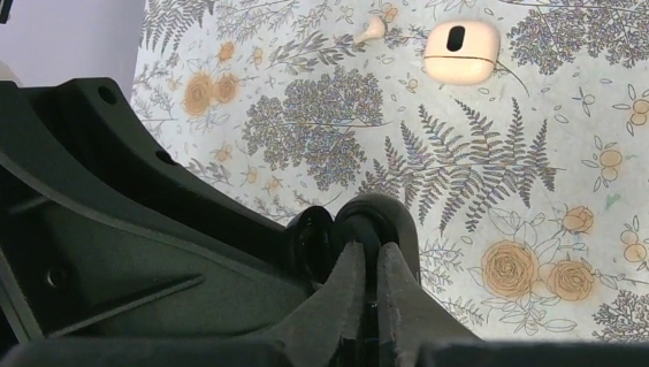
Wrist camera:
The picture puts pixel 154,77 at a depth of 59 centimeters.
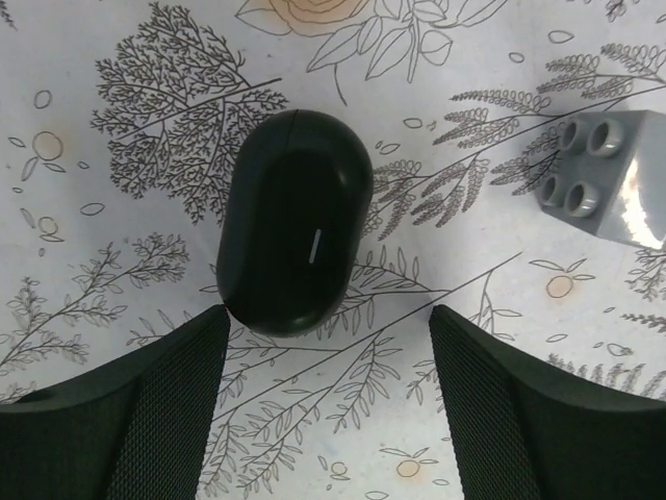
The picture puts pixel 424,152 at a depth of 14 centimeters.
